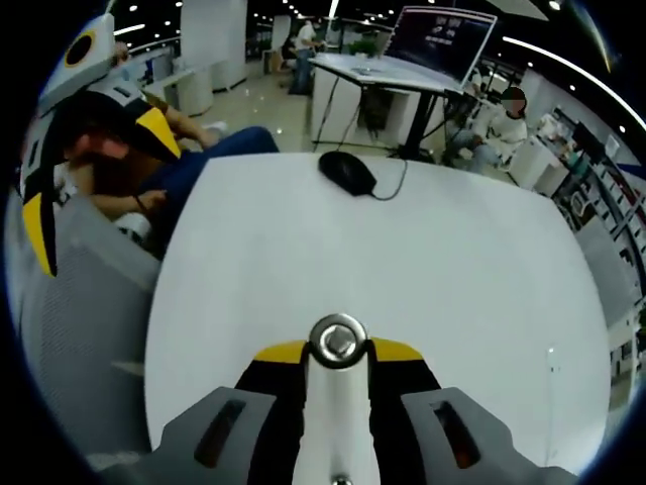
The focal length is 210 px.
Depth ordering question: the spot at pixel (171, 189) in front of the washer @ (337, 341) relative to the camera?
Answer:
No
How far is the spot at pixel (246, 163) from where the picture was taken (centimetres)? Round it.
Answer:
36 centimetres
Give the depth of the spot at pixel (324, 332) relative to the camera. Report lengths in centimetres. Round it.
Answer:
13 centimetres
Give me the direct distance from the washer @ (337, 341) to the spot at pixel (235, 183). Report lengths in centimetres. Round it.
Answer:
31 centimetres
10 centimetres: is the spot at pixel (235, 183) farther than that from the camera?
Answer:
Yes
